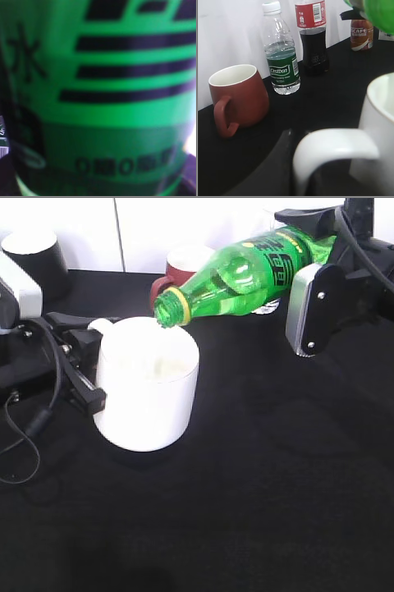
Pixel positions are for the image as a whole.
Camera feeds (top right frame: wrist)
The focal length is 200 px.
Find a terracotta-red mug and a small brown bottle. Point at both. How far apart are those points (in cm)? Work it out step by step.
Terracotta-red mug: at (238, 98), depth ≈ 27.7 cm
Small brown bottle: at (361, 34), depth ≈ 47.2 cm
Offset in the image plane ≈ 27.4 cm
Depth offset = 47.2 − 27.7 = 19.5 cm
Total distance = √(offset in the image plane² + depth offset²) = √(27.4² + 19.5²) = 33.6 cm
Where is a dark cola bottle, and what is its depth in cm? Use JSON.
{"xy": [312, 36], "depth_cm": 38.5}
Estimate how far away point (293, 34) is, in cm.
46.9
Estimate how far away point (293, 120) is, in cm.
30.3
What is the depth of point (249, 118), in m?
0.295
